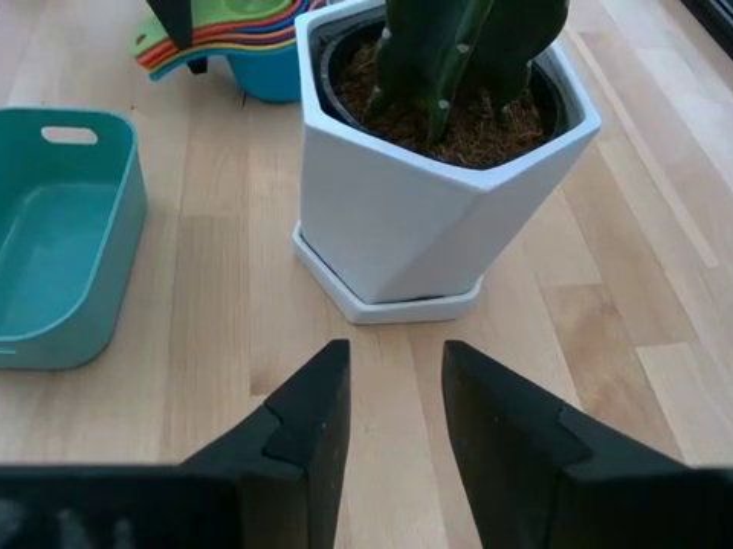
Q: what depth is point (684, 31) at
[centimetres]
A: Close to 52.2 centimetres.
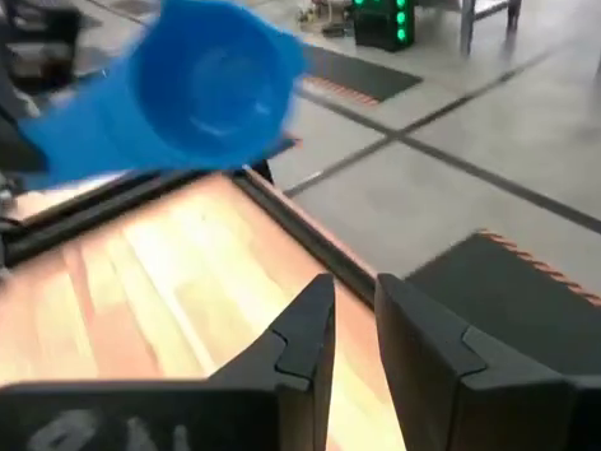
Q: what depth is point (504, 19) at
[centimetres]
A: Close to 341.4 centimetres.
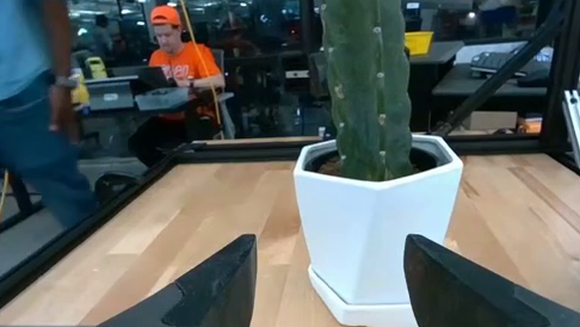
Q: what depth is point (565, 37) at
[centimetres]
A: Close to 65.5 centimetres.
